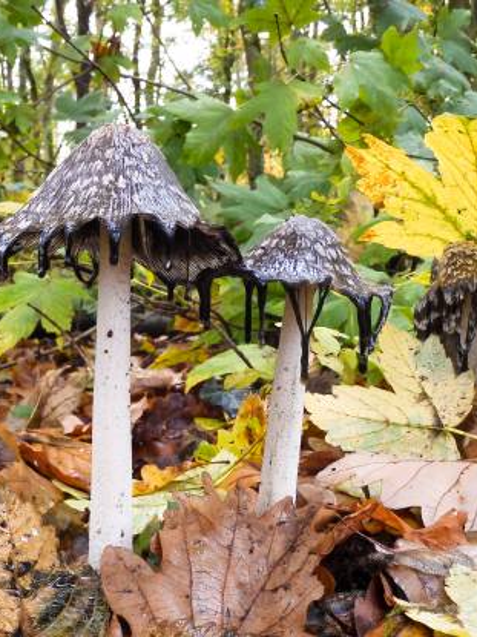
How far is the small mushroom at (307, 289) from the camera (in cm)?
29.7
